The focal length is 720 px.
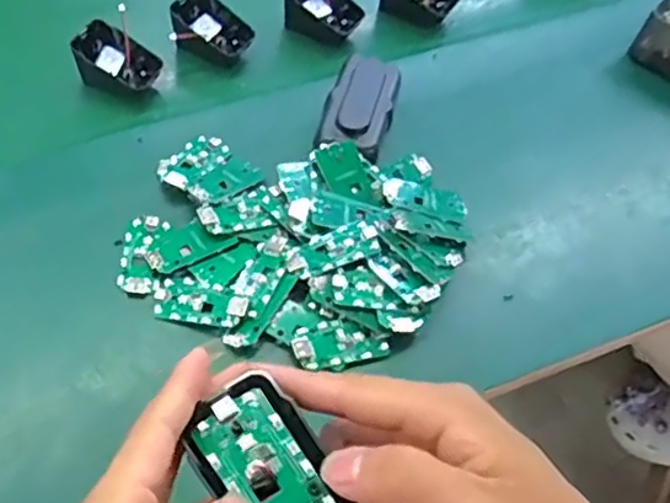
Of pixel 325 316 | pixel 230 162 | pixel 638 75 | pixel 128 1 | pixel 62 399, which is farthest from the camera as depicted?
pixel 128 1

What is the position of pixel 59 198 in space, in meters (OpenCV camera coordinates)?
(-0.208, -0.039, 0.521)

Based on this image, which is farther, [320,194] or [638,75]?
[638,75]

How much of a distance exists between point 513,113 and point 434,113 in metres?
0.074

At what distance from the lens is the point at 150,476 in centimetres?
22.9

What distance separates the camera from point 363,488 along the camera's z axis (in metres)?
0.240

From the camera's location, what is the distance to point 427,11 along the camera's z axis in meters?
0.679

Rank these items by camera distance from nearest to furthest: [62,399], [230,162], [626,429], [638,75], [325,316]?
[62,399]
[325,316]
[230,162]
[638,75]
[626,429]

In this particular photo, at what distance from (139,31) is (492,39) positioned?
43.4 cm

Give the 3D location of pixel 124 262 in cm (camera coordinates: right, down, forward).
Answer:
(-14.8, 0.8, 48.8)

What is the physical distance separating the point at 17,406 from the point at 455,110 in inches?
19.61

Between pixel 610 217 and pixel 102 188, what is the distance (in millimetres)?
385

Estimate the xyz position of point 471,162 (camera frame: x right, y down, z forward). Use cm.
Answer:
(13.1, -8.6, 74.8)

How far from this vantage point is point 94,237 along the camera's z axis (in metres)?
0.501

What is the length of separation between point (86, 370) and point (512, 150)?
1.541 ft

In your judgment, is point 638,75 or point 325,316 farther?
point 638,75

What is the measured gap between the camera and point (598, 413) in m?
1.186

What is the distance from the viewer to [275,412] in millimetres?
271

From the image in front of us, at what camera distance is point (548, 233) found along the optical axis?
1.832ft

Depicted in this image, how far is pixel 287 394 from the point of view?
10.78 inches

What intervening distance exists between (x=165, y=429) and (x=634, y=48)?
590 millimetres

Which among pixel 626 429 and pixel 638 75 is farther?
pixel 626 429

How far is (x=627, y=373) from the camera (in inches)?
44.49
